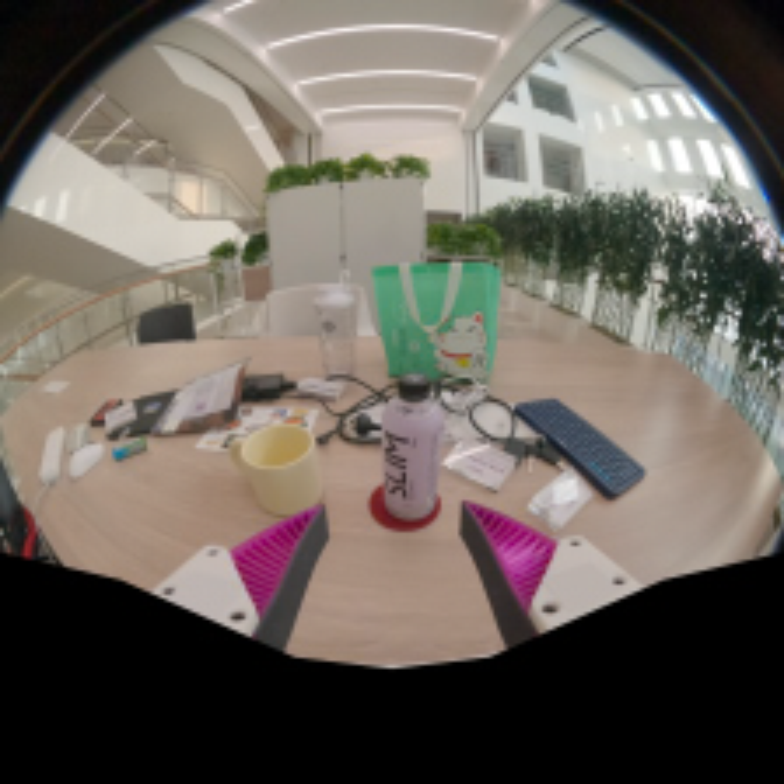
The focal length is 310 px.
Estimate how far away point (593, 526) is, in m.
0.302
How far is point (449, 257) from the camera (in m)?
2.623
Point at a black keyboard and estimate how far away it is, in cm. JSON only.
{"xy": [579, 442], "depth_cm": 45.0}
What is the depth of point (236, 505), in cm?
35.1
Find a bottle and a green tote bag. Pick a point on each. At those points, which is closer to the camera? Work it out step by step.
Bottle: pixel (414, 446), depth ≈ 29.9 cm
Green tote bag: pixel (446, 309), depth ≈ 59.7 cm
Comparison: 29.9 < 59.7
Closer: bottle
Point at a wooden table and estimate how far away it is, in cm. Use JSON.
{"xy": [631, 526], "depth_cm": 28.2}
